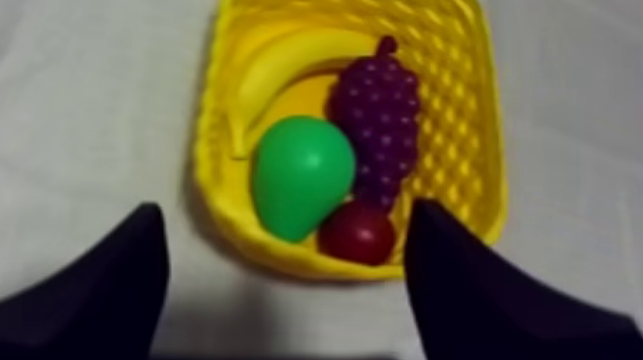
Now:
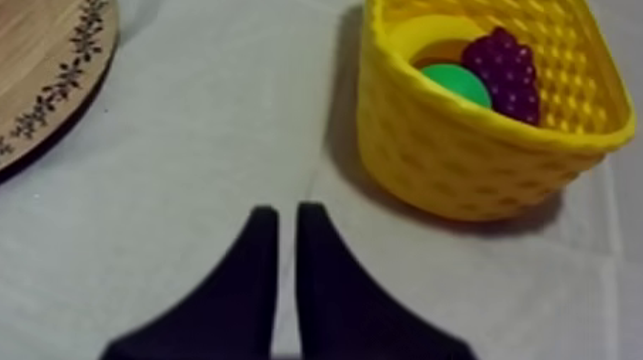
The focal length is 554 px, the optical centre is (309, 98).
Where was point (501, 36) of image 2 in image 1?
[385, 58]
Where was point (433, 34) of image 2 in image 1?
[307, 54]
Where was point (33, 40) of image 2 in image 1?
out of view
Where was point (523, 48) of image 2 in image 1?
[409, 76]
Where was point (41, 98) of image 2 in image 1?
out of view
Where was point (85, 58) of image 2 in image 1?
out of view
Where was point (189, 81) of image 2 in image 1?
[44, 127]
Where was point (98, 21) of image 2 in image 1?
out of view
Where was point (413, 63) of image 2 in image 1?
[282, 88]
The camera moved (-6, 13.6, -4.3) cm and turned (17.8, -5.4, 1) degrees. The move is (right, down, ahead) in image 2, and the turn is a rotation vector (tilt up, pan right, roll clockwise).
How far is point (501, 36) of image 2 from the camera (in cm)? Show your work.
In image 1: (385, 58)
Lens distortion: too large to triangulate
Estimated depth ~ 40.6 cm
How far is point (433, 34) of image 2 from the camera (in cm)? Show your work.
In image 1: (307, 54)
Lens distortion: small
Corrected for the turn = (307, 54) rotated by (-17.8, 5.4, -1) degrees = (361, 228)
Disparity in y = 228 - 34 = 194 px
Pixels from centre = 228 - 98 = 130 px
Depth = (focal length * move down - pixels from centre * move ahead) / disparity = (554 * 13.6 - 130 * (-4.3)) / 194 = (7534.4 - (-559)) / 194 = 8093.4 / 194 = 41.7 cm
